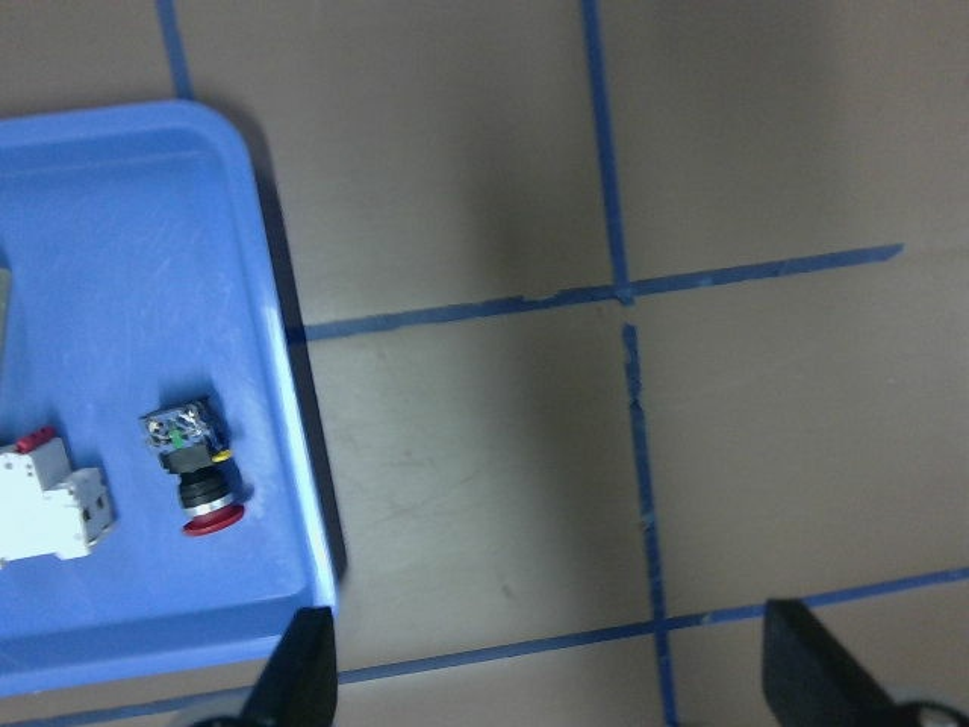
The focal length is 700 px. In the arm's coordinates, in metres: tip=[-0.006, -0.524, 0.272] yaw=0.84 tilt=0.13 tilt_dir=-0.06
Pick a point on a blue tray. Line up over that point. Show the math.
Blue tray: pixel (146, 303)
Where the gripper would land: (471, 366)
Error right in the image ≈ -0.185 m
Error up in the image ≈ 0.042 m
Image right, in the arm's axes = (cos(yaw), sin(yaw)) = (cos(0.84), sin(0.84)) = (0.667, 0.745)
Image up, in the arm's axes = (-sin(yaw), cos(yaw)) = (-0.745, 0.667)
Move = error right × image right + error up × image up = -0.185 × (0.667, 0.745) + 0.042 × (-0.745, 0.667) = (-0.155, -0.110) m
New position = tip + move = (-0.006, -0.524) + (-0.155, -0.110) = (-0.161, -0.634) m
Length of the move = √((-0.155)² + (-0.110)²) = 0.190 m
Lined up to begin with (within 0.02 m)? 0.190 ≥ 0.02, so no
